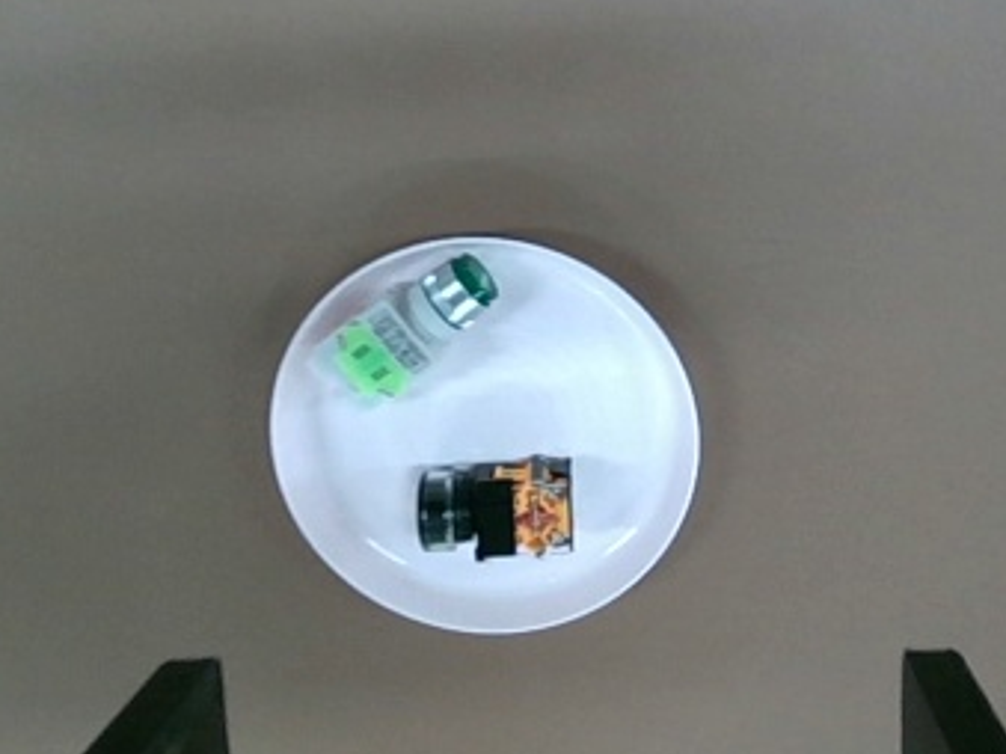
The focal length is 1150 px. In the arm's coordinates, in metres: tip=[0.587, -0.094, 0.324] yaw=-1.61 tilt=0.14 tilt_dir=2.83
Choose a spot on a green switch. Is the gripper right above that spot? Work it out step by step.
Green switch: pixel (411, 333)
Spot straight below the gripper: (634, 203)
Error right in the picture ~ -0.090 m
Error up in the picture ~ -0.048 m
Picture right, in the arm's axes = (cos(yaw), sin(yaw)) = (cos(-1.61), sin(-1.61)) = (-0.039, -0.999)
Picture up, in the arm's axes = (-sin(yaw), cos(yaw)) = (0.999, -0.039)
Move = error right * picture right + error up * picture up = -0.090 * (-0.039, -0.999) + (-0.048) * (0.999, -0.039) = (-0.044, 0.092) m
New position = tip + move = (0.587, -0.094) + (-0.044, 0.092) = (0.543, -0.002) m
Distance to move = sqrt((-0.044)**2 + 0.092**2) = 0.102 m
Lined up (within 0.02 m)? 0.102 >= 0.02, so no
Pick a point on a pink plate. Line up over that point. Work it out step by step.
Pink plate: pixel (633, 375)
Spot straight below the gripper: (634, 203)
Error right in the picture ~ 0.000 m
Error up in the picture ~ -0.075 m
Picture right, in the arm's axes = (cos(yaw), sin(yaw)) = (cos(-1.61), sin(-1.61)) = (-0.039, -0.999)
Picture up, in the arm's axes = (-sin(yaw), cos(yaw)) = (0.999, -0.039)
Move = error right * picture right + error up * picture up = 0.000 * (-0.039, -0.999) + (-0.075) * (0.999, -0.039) = (-0.075, 0.003) m
New position = tip + move = (0.587, -0.094) + (-0.075, 0.003) = (0.512, -0.091) m
Distance to move = sqrt((-0.075)**2 + 0.003**2) = 0.075 m
Lined up to begin with (within 0.02 m)? 0.075 >= 0.02, so no
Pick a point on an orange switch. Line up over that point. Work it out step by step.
Orange switch: pixel (505, 506)
Spot straight below the gripper: (634, 203)
Error right in the picture ~ -0.054 m
Error up in the picture ~ -0.125 m
Picture right, in the arm's axes = (cos(yaw), sin(yaw)) = (cos(-1.61), sin(-1.61)) = (-0.039, -0.999)
Picture up, in the arm's axes = (-sin(yaw), cos(yaw)) = (0.999, -0.039)
Move = error right * picture right + error up * picture up = -0.054 * (-0.039, -0.999) + (-0.125) * (0.999, -0.039) = (-0.123, 0.059) m
New position = tip + move = (0.587, -0.094) + (-0.123, 0.059) = (0.464, -0.035) m
Distance to move = sqrt((-0.123)**2 + 0.059**2) = 0.136 m
Lined up to begin with (within 0.02 m)? 0.136 >= 0.02, so no
